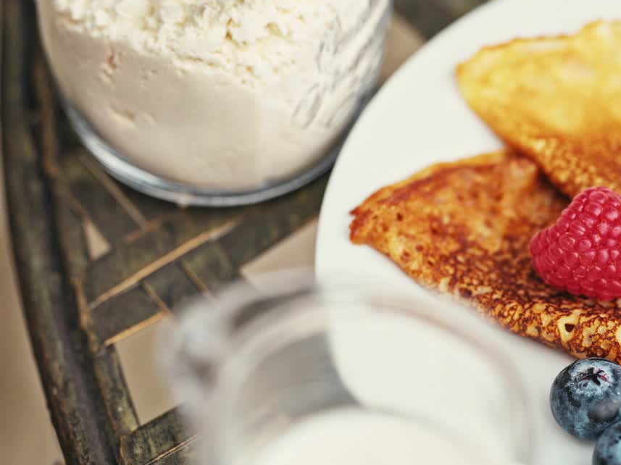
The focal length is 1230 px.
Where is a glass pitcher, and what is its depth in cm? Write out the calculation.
Pixel: (350, 398)
Edges: (163, 361), (530, 437)
Apparent span = √((530 - 163)² + (437 - 361)²) = 375 px
Physical span ≈ 6.3 cm
Distance from the camera = focal length · physical span / apparent span = 1230 · 6.3 / 375 = 20.7 cm
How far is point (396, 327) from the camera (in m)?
0.220
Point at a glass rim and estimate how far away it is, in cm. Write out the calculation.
Pixel: (296, 303)
Edges: (165, 336), (516, 369)
Apparent span = √((516 - 165)² + (369 - 336)²) = 353 px
Physical span ≈ 6.2 cm
Distance from the camera = focal length · physical span / apparent span = 1230 · 6.2 / 353 = 21.6 cm
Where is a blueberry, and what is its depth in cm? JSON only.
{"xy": [592, 398], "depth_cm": 22.5}
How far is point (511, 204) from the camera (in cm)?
26.4
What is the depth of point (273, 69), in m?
0.245
